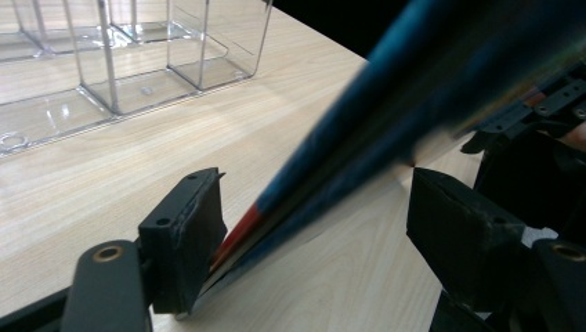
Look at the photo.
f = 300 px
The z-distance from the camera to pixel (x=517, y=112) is 0.19 m.
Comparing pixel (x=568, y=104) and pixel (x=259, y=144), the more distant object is pixel (x=259, y=144).
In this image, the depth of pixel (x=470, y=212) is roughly 0.07 m.
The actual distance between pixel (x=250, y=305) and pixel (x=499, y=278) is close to 0.13 m.
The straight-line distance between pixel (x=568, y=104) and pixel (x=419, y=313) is 0.16 m.
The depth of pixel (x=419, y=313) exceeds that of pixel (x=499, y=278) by 0.12 m.
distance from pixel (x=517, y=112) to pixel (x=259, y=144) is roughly 0.19 m
